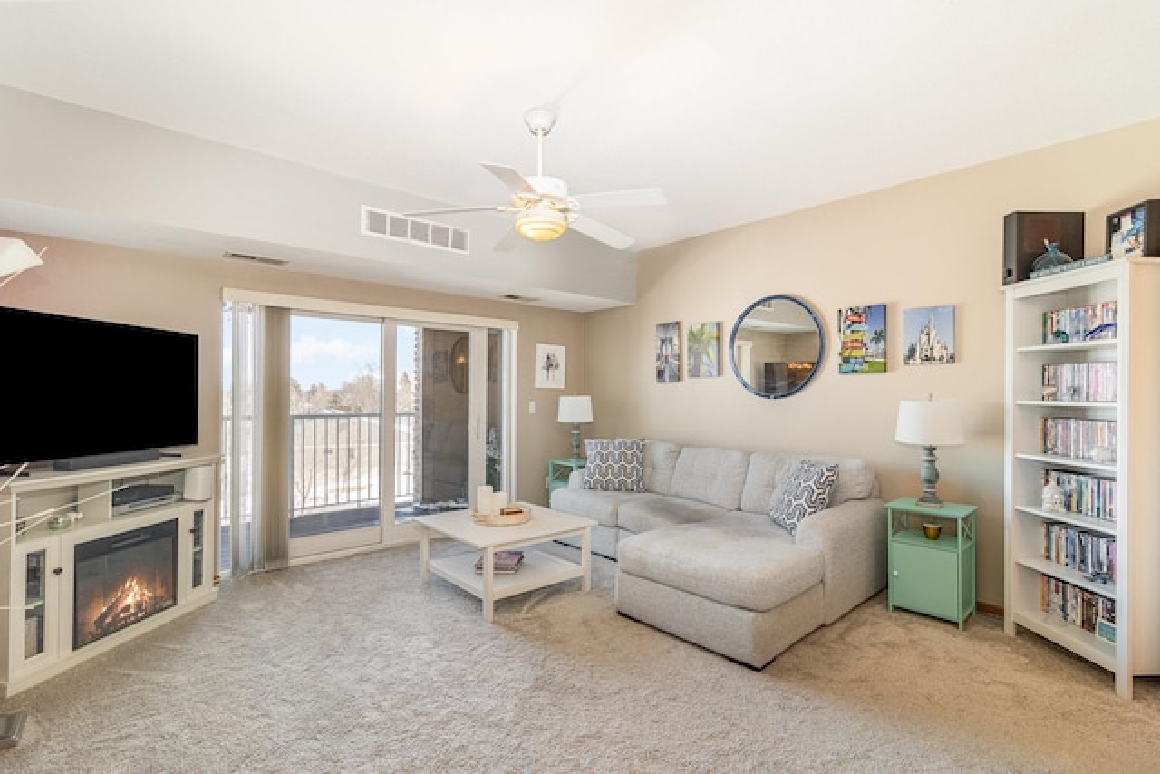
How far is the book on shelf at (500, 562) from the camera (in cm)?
346.5
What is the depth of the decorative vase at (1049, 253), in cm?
285.2
